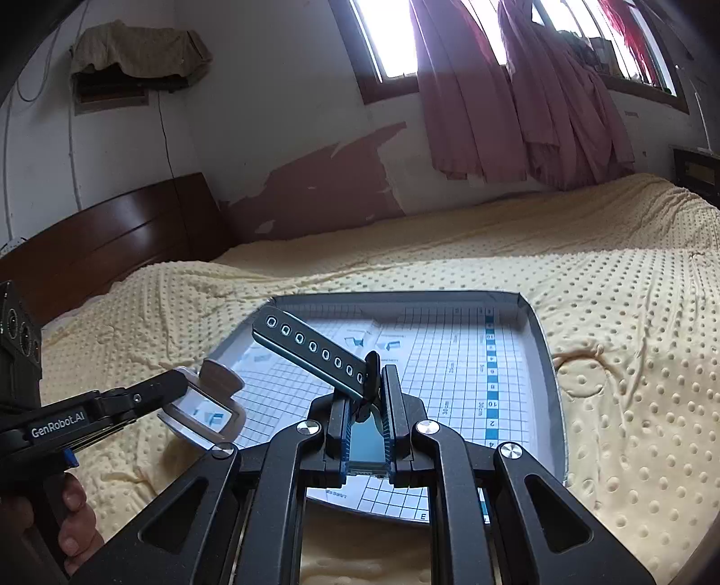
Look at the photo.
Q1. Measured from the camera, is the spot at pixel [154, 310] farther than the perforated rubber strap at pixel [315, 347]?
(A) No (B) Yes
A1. (B)

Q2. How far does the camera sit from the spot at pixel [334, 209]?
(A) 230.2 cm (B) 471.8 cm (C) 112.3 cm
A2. (C)

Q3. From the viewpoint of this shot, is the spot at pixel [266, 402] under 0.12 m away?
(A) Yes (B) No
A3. (B)

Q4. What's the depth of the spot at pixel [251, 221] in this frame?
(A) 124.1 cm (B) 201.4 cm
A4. (A)

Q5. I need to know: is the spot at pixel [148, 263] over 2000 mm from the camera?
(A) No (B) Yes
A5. (A)

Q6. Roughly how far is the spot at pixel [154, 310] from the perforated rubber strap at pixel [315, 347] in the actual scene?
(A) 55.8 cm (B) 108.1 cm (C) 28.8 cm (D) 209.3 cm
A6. (A)

